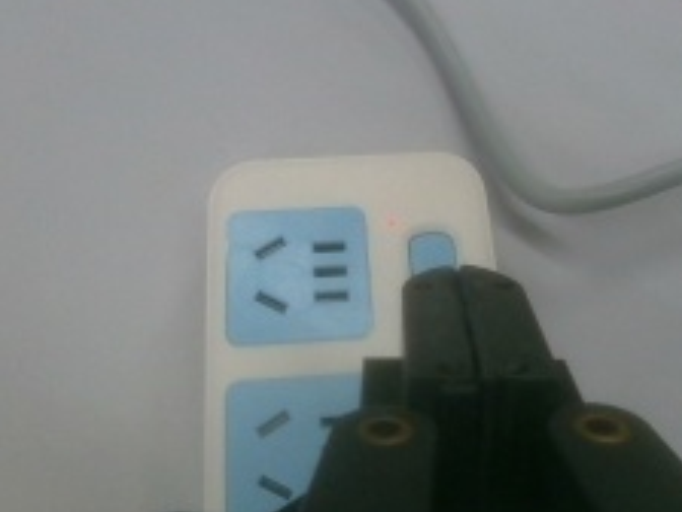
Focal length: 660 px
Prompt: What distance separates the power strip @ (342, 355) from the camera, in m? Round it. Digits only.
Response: 0.15

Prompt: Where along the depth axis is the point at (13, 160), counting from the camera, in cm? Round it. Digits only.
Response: 21

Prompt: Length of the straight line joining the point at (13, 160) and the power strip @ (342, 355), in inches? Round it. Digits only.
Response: 5

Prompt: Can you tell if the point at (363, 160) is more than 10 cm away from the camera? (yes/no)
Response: yes

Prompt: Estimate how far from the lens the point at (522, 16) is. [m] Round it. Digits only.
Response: 0.23

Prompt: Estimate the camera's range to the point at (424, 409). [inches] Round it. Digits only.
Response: 3

